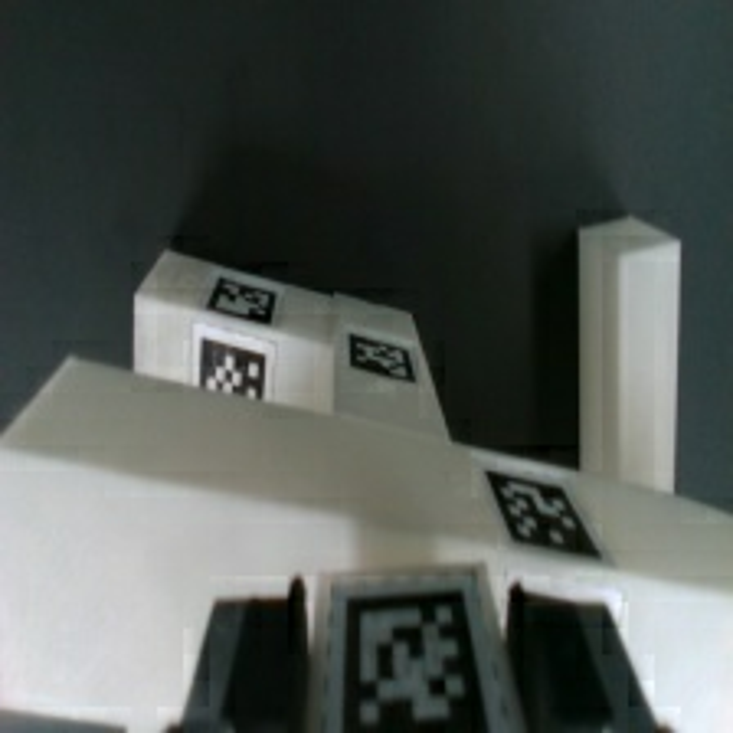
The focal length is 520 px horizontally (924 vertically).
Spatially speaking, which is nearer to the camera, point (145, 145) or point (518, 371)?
point (145, 145)

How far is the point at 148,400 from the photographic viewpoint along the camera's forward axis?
11.3cm

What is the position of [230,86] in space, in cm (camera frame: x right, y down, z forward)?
(-4.8, -5.3, 17.8)

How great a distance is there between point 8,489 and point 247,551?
0.146 ft

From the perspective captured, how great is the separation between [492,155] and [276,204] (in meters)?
0.08

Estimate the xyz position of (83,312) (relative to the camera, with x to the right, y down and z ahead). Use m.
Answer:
(-0.105, -0.010, 0.188)

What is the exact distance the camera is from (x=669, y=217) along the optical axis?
198mm

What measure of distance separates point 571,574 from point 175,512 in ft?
0.24

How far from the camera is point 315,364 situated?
16.0 cm

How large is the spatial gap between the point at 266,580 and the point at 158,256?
11.0 cm

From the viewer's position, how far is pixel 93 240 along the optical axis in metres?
0.18

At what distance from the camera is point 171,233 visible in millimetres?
185

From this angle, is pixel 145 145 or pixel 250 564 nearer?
pixel 250 564

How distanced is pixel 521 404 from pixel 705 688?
0.331 feet

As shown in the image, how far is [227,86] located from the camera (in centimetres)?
17.8

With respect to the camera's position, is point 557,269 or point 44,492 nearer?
point 44,492

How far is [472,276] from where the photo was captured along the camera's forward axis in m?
0.20

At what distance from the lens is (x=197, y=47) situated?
17.5cm

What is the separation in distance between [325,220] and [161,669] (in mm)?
108

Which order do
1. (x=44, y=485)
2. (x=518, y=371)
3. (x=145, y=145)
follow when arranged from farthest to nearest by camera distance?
(x=518, y=371), (x=145, y=145), (x=44, y=485)

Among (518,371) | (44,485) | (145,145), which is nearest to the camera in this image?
(44,485)

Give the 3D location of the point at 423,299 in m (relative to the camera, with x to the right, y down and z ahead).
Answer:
(0.020, -0.013, 0.196)

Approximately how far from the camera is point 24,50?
0.564ft
